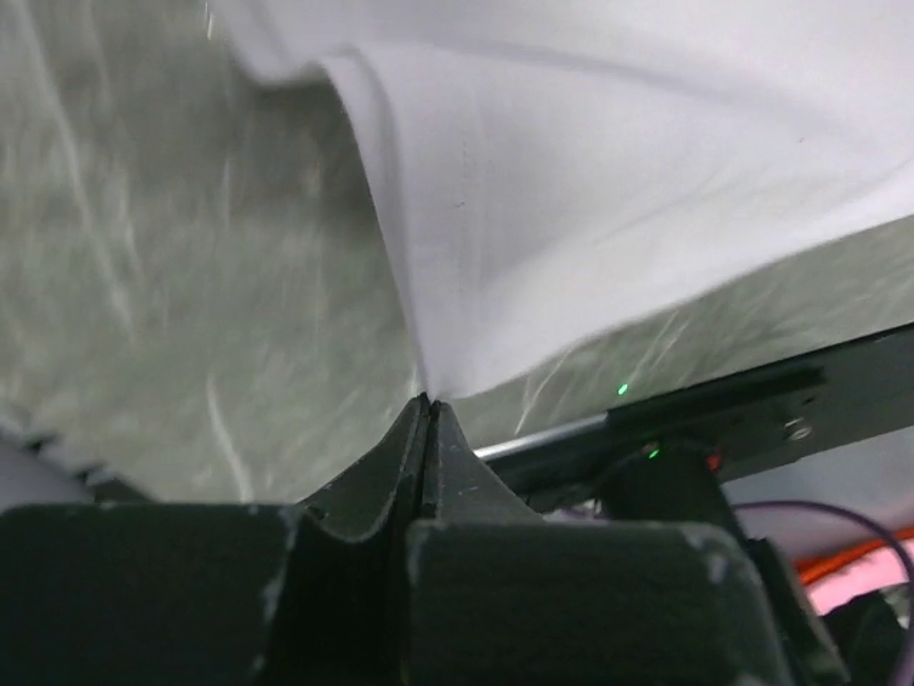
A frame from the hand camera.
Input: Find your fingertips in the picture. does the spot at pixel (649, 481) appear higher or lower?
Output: lower
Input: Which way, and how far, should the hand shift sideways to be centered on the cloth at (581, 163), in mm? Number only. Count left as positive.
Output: -43
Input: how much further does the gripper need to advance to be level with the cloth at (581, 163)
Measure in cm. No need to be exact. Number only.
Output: 7
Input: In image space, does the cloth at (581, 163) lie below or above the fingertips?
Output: above
